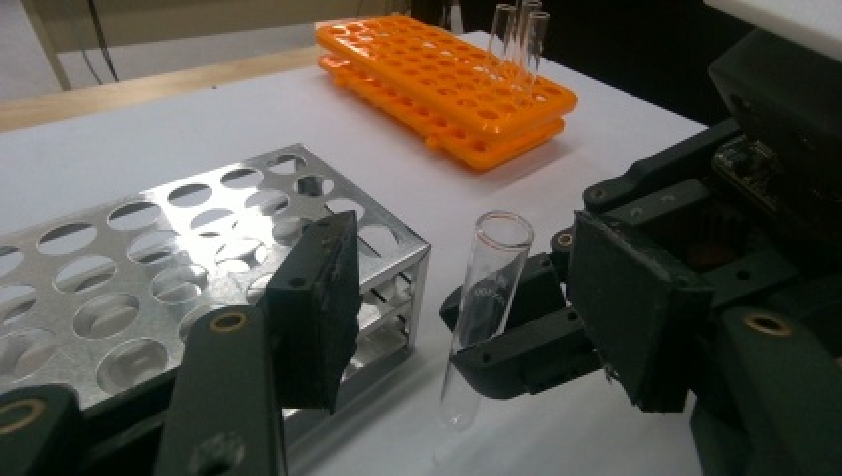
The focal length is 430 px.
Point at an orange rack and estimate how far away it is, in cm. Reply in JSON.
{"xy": [416, 72], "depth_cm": 37.8}
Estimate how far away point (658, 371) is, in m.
0.077
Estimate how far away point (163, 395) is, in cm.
7.1
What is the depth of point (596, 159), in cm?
39.2
